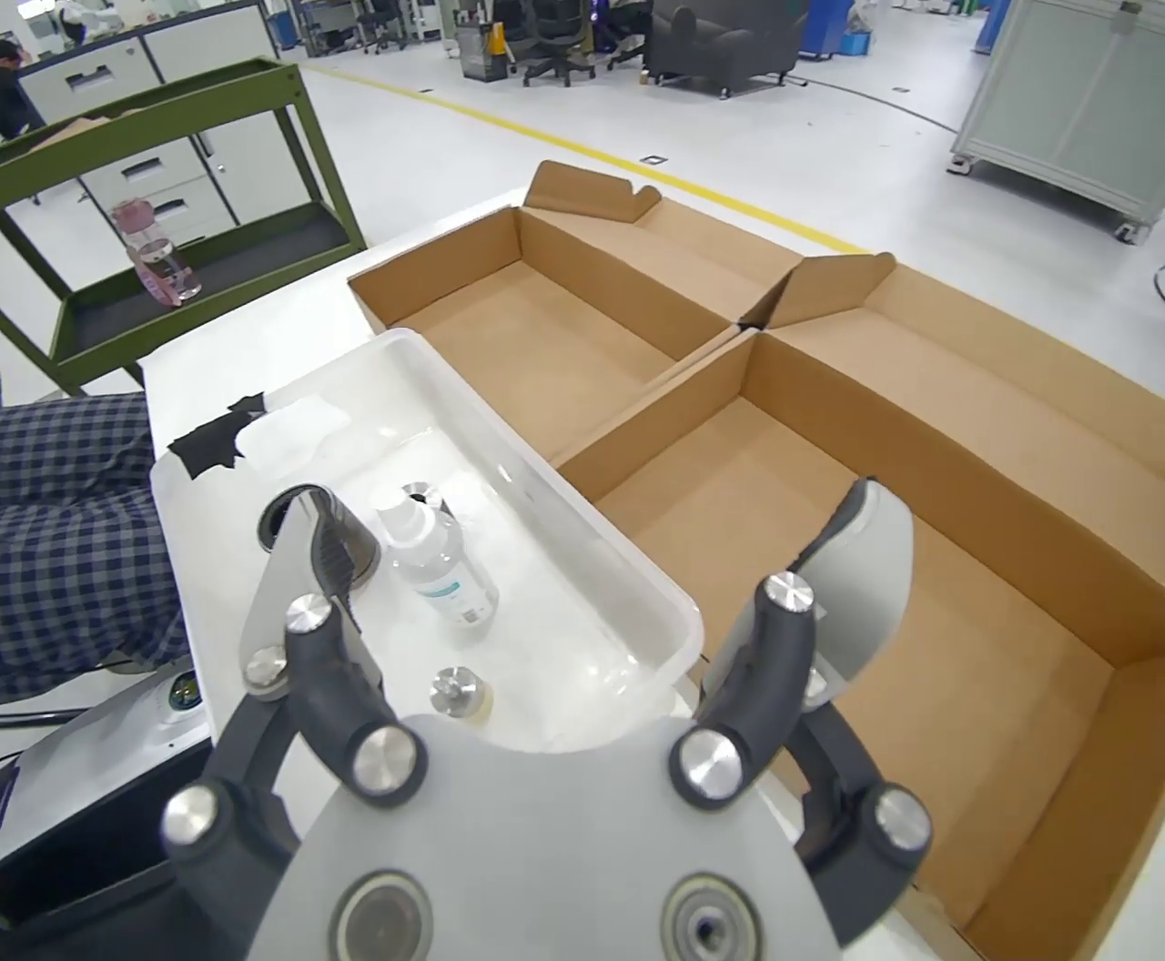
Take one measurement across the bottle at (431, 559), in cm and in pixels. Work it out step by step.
Real span ≈ 3.4 cm
Edge pixels: (402, 577), (463, 541)
Span in the image = sqrt((463 - 402)^2 + (577 - 541)^2) = 71 px
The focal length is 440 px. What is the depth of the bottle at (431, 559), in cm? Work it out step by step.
Depth = focal length * real span / span in the image = 440 * 3.4 / 71 = 21.1 cm
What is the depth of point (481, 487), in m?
0.35
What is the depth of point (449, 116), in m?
2.73
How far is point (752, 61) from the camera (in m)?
2.35
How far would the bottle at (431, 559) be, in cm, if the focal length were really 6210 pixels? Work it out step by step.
Depth = focal length * real span / span in the image = 6210 * 3.4 / 71 = 297.4 cm
